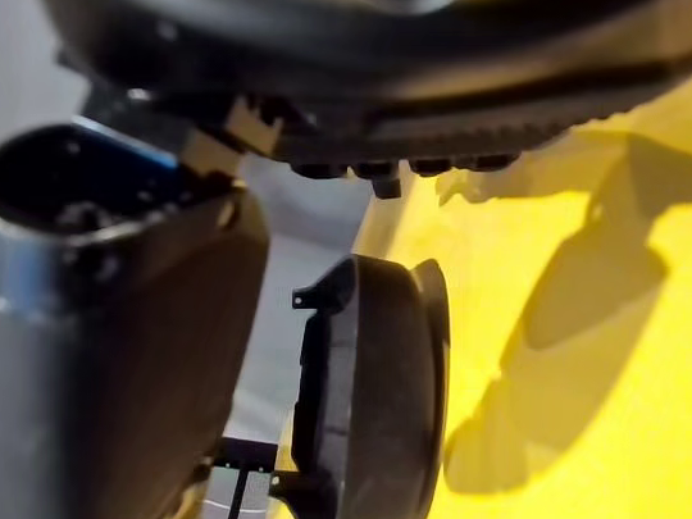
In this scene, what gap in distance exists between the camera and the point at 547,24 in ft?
0.139

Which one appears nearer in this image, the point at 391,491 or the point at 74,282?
the point at 74,282

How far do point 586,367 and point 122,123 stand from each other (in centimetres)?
11.3

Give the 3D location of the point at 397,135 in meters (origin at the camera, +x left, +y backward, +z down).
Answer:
(-0.009, -0.064, -0.021)

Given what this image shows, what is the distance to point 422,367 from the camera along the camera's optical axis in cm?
16.4

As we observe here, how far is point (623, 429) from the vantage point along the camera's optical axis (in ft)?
0.275

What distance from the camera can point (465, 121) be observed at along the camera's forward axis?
0.058m

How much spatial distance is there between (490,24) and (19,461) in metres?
0.077

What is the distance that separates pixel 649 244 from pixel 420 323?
0.099m

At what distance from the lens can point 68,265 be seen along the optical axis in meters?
0.043

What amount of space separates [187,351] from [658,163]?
0.374 feet

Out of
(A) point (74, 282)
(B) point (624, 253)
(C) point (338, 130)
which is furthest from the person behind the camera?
(B) point (624, 253)

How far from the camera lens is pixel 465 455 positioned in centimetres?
13.7

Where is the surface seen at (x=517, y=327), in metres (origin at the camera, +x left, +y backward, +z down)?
(-0.058, -0.128, 0.023)

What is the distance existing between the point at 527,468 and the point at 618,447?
0.032 metres

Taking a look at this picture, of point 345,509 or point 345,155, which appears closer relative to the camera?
point 345,155

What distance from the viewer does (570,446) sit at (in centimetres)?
9.6

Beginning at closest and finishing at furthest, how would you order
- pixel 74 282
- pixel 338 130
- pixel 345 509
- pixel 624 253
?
pixel 74 282 → pixel 338 130 → pixel 624 253 → pixel 345 509

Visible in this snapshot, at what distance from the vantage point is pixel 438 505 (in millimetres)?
144

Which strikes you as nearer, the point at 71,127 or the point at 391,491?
the point at 71,127

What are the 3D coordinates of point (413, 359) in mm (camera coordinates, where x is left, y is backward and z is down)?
(-29, -164, 43)

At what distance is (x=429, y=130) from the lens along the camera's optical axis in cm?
6.2

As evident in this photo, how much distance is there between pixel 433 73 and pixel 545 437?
0.103m
